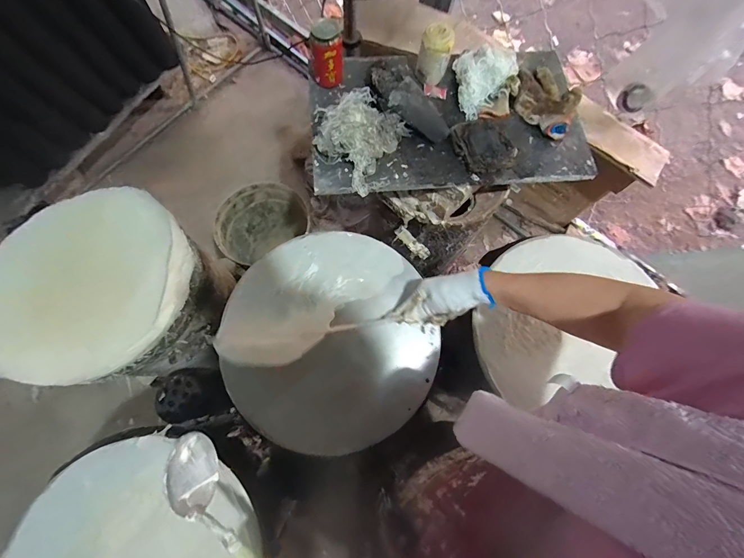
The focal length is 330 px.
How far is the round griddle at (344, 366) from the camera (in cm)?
59.0
